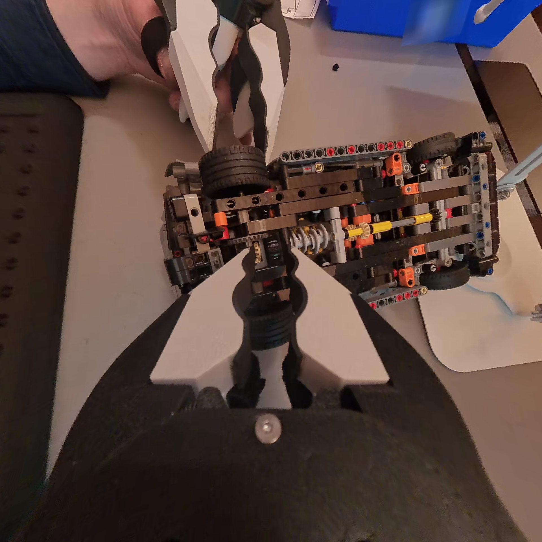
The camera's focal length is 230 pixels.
Quick sanity check: point column 419, row 185 more than 30 centimeters out from the camera? Answer: no
Which has the larger distance to the camera, the white sheet at pixel column 469, row 322 or the black perforated mat at pixel column 29, row 234? Answer: The white sheet is deeper.
Point column 150, row 112 is how far from the camera? Use cm. Answer: 25.2 centimeters or so.
Report the depth value at point column 77, row 88. Use cm. Answer: I'd say 23.1 centimeters.
Camera-to-point column 135, row 62 range? Use cm. Answer: Depth: 21.3 centimeters.
